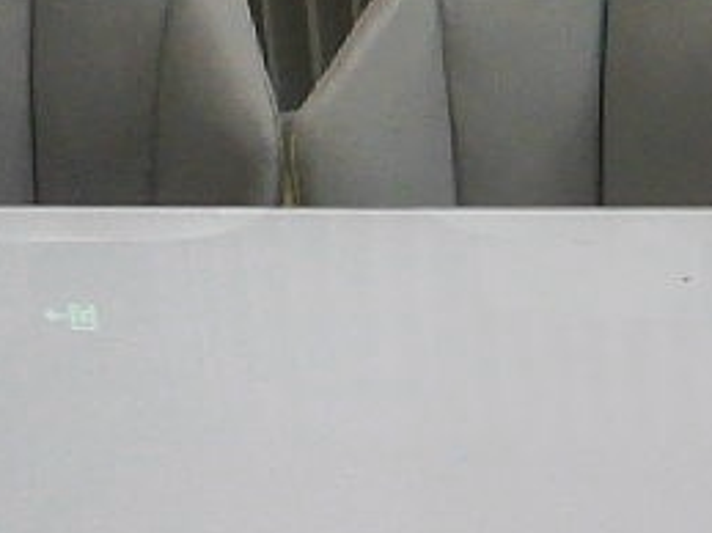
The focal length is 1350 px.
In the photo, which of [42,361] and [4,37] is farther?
[4,37]

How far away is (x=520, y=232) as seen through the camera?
842 millimetres

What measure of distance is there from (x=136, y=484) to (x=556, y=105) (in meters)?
0.68

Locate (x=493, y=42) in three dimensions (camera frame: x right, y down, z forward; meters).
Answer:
(0.116, -0.189, 1.148)

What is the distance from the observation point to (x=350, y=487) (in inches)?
21.78

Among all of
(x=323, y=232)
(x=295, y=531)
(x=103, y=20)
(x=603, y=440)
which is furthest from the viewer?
(x=103, y=20)

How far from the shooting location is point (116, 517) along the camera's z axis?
547mm

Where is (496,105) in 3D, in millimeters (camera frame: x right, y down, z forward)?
(119, -137, 1149)

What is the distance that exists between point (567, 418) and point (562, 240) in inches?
9.72

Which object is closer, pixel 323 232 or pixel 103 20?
pixel 323 232

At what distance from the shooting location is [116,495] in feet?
1.85

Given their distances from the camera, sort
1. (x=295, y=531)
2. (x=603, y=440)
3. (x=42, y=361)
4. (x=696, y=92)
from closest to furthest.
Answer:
1. (x=295, y=531)
2. (x=603, y=440)
3. (x=42, y=361)
4. (x=696, y=92)

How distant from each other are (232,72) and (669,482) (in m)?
0.68

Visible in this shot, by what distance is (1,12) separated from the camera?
49.36 inches

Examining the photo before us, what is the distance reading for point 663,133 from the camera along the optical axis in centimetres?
111.8

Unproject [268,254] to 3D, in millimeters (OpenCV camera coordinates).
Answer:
(-52, -7, 834)

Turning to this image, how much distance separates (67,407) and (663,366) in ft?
0.92

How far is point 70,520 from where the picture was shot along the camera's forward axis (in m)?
0.55

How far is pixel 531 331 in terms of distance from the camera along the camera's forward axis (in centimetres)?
69.3

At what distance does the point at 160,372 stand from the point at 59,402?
51 mm

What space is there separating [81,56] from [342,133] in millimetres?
265

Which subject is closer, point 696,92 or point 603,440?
point 603,440

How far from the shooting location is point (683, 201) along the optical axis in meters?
1.11
